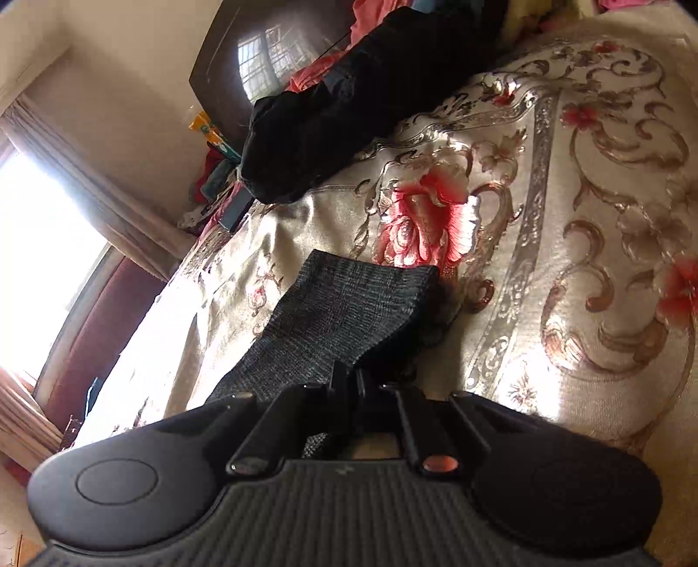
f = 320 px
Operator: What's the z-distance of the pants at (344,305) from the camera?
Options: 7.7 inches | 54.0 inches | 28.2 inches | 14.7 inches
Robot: 7.7 inches
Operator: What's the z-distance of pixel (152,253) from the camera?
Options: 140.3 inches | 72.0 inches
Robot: 72.0 inches
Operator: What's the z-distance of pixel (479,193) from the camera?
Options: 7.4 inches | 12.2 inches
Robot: 7.4 inches
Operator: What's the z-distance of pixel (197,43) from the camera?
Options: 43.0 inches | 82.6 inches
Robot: 43.0 inches
